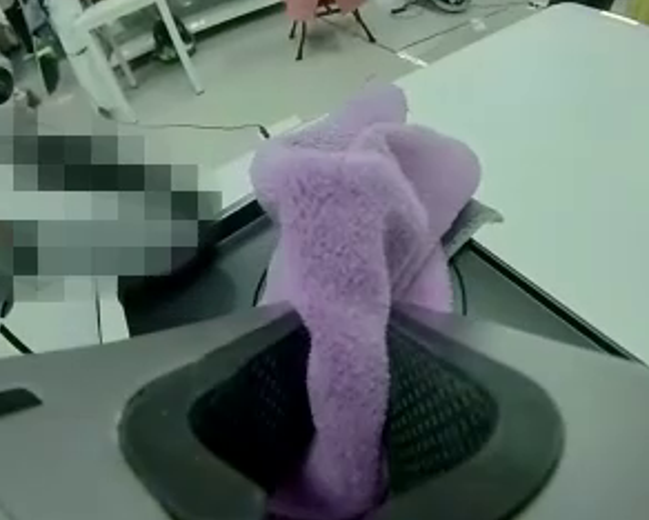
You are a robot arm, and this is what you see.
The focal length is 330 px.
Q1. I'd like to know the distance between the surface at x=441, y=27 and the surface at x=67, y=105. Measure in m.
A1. Around 3.383 m, point to point.

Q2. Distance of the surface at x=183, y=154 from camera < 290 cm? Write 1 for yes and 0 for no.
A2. 1

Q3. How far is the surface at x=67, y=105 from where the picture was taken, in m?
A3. The camera is 2.485 m from the surface at x=67, y=105.

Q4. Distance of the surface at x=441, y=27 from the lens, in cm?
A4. It's 199.8 cm away.

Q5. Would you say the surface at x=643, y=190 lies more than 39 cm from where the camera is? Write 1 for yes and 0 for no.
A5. 0

